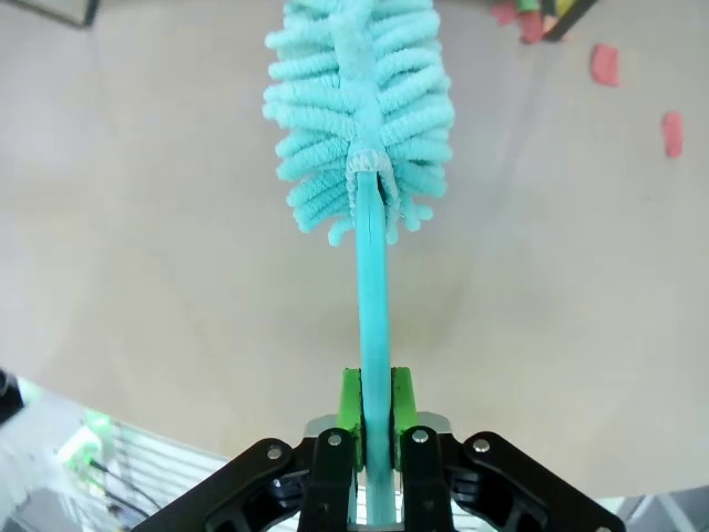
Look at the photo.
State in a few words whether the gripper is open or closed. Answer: Closed around a handle
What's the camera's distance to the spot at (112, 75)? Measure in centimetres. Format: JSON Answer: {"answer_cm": 27.5}
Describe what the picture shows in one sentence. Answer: A black gripper with green fingertips holds a teal fluffy duster by its handle above a plain beige surface, with a few small pinkish-red pieces near the top right.
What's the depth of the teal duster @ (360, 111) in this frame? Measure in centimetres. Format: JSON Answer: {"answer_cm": 12.3}
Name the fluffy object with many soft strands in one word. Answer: Duster
